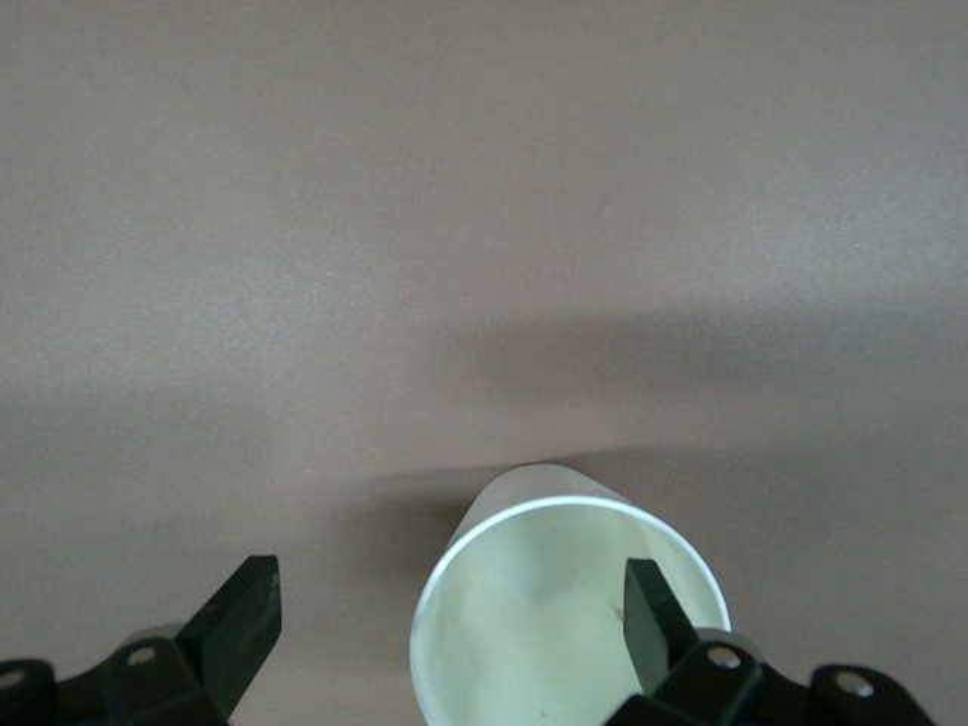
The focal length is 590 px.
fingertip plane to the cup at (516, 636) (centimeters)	3.4
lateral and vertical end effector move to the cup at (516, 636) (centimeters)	2.0 to the right / 3.3 down
